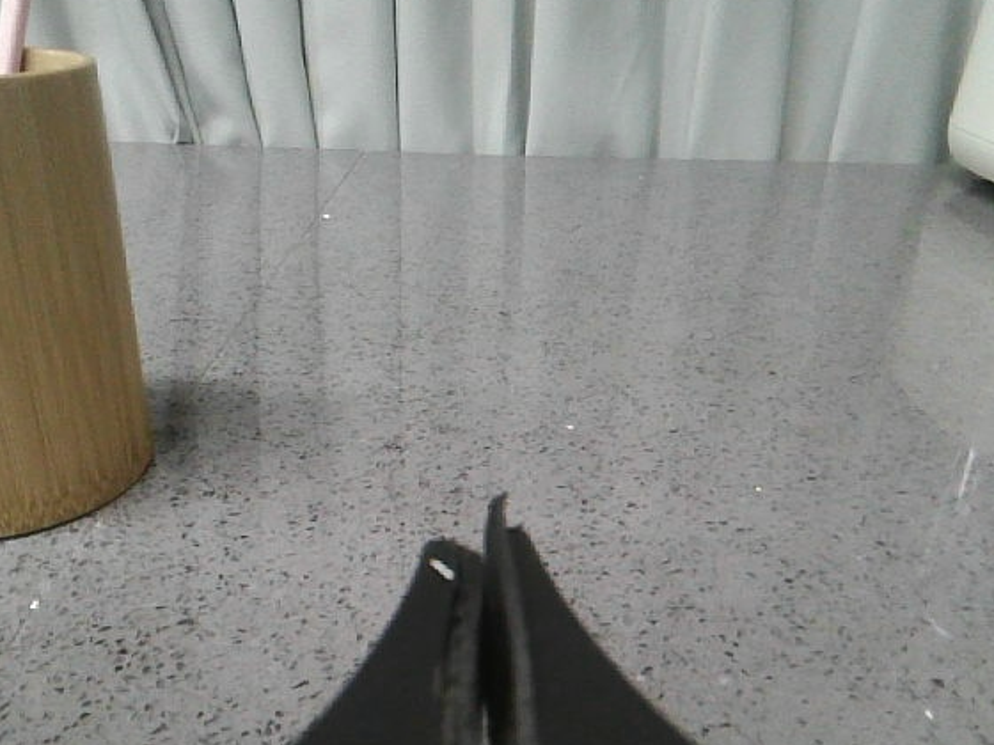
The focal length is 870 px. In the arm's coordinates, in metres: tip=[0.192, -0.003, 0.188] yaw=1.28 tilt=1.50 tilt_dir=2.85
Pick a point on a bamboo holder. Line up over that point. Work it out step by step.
Bamboo holder: pixel (25, 412)
Spot straight below the gripper: below the picture
Error right in the picture ≈ -0.127 m
Error up in the picture ≈ 0.126 m
Picture right, in the arm's axes = (cos(yaw), sin(yaw)) = (cos(1.28), sin(1.28)) = (0.287, 0.958)
Picture up, in the arm's axes = (-sin(yaw), cos(yaw)) = (-0.958, 0.287)
Move = error right × picture right + error up × picture up = -0.127 × (0.287, 0.958) + 0.126 × (-0.958, 0.287) = (-0.157, -0.086) m
New position = tip + move = (0.192, -0.003) + (-0.157, -0.086) = (0.035, -0.089) m
Distance to move = √((-0.157)² + (-0.086)²) = 0.179 m
Lined up already (within 0.02 m)? 0.179 ≥ 0.02, so no
